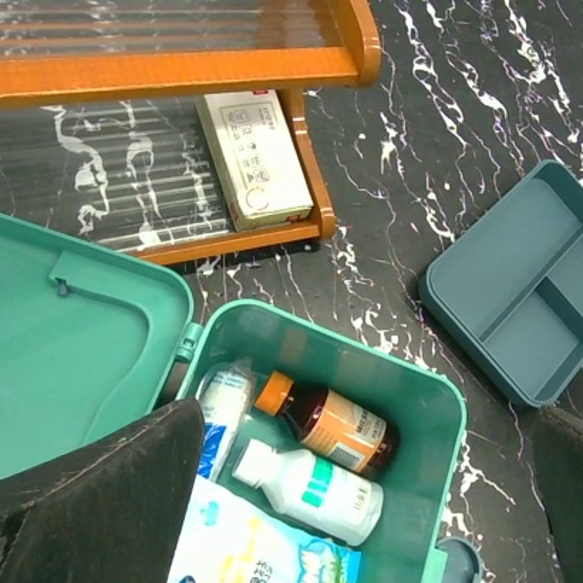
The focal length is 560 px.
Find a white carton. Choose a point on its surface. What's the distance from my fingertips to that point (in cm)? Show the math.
Where the fingertips would meet: at (363, 416), depth ≈ 14.9 cm
White carton: at (256, 159), depth ≈ 41.1 cm
Ahead = object depth - fingertip depth = 41.1 - 14.9 = 26.2 cm
Right of the fingertips ≈ -8.3 cm
Down from the fingertips ≈ -15.6 cm
Straight-line distance = √(ahead² + right² + down²) = √(26.2² + (-8.3)² + (-15.6)²) = 31.6 cm
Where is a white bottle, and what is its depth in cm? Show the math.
Position in the image: (306, 487)
Edges: (242, 456), (376, 522)
Size in pixels = √((376 - 242)² + (522 - 456)²) = 149 px
Actual size ≈ 9.9 cm
Depth = focal length × actual size / size in pixels = 560 × 9.9 / 149 = 37.2 cm
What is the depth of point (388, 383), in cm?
35.4
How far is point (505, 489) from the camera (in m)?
0.465
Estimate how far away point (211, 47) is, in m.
0.292
